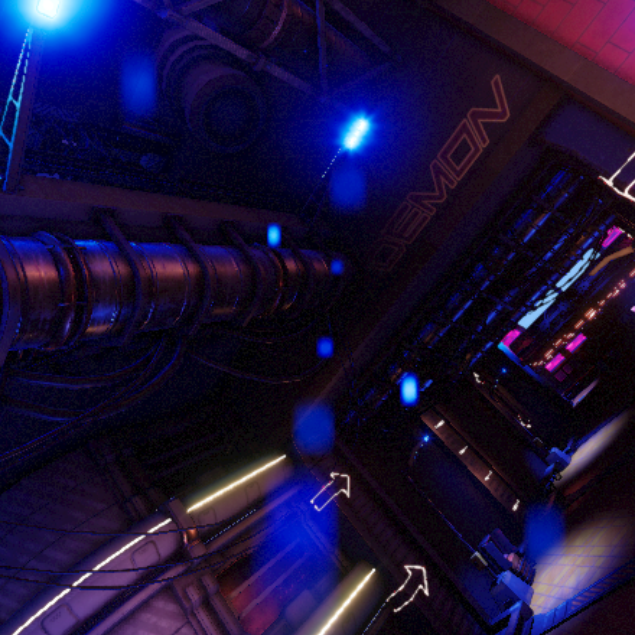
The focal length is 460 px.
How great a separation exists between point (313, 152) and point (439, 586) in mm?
15282

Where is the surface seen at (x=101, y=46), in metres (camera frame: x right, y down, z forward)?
(-5.96, -7.52, 12.75)

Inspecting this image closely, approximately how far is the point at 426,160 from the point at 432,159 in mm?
174

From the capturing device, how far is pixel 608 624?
443 inches

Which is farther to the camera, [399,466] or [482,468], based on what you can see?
[482,468]

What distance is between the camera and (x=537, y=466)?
2731 cm

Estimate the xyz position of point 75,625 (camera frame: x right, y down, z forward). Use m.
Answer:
(-5.56, 7.10, 11.13)

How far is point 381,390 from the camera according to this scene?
18117mm

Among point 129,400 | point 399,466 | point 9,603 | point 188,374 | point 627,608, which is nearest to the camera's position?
point 129,400

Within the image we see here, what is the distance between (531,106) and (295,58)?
5911mm

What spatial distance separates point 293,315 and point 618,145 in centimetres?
879

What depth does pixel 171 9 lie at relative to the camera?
8023 mm

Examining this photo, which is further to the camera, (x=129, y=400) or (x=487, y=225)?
(x=487, y=225)

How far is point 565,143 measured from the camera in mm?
10948

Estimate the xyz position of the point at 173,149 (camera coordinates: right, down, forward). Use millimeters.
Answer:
(-6086, -7201, 19653)

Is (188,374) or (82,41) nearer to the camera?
(82,41)

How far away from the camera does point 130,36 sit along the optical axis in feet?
42.7

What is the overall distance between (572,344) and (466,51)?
2060 inches

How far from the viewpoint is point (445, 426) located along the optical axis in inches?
964

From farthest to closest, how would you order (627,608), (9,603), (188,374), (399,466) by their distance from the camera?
(399,466) > (188,374) > (9,603) > (627,608)

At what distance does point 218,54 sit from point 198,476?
13.9 m

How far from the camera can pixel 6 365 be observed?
7.10 metres

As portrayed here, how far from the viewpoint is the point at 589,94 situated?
8670 millimetres
